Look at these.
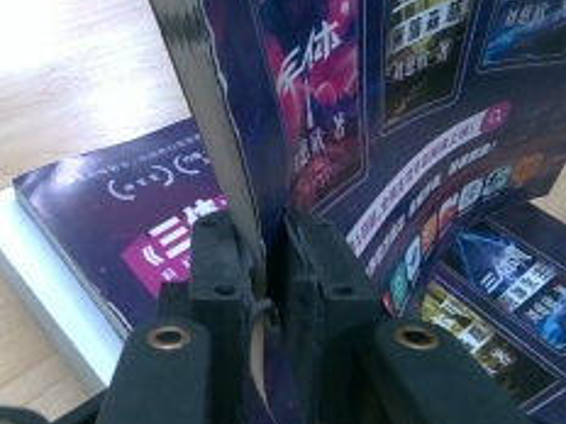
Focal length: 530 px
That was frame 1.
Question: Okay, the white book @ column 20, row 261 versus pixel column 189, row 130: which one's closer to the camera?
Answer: white book @ column 20, row 261

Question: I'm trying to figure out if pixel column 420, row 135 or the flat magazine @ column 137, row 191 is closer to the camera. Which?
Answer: pixel column 420, row 135

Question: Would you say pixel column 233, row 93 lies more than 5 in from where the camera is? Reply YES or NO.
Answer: NO.

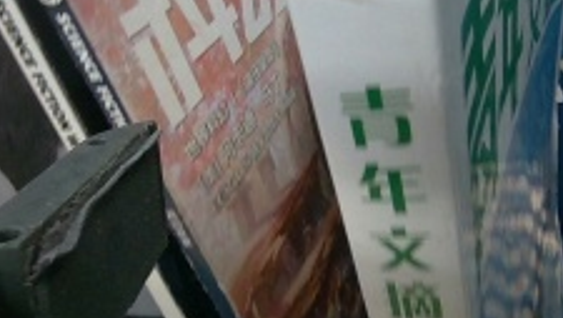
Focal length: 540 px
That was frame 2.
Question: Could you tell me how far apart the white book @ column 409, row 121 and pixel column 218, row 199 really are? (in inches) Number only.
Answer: 3.4

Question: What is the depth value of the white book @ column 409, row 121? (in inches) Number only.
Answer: 2.6

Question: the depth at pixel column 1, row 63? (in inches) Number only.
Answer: 8.3

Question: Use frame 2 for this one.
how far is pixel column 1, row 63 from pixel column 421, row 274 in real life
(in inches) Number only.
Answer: 7.4

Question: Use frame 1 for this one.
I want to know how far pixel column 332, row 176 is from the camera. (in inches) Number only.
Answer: 4.8

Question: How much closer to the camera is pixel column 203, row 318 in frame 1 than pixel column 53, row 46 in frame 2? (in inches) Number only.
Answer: 1.7

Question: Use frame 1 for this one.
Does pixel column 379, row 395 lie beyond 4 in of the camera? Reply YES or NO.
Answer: NO.

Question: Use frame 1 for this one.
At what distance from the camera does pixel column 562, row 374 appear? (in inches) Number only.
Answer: 7.1

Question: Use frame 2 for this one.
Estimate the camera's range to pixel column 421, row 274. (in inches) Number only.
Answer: 3.2

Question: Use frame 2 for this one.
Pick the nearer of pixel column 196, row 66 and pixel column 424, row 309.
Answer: pixel column 424, row 309

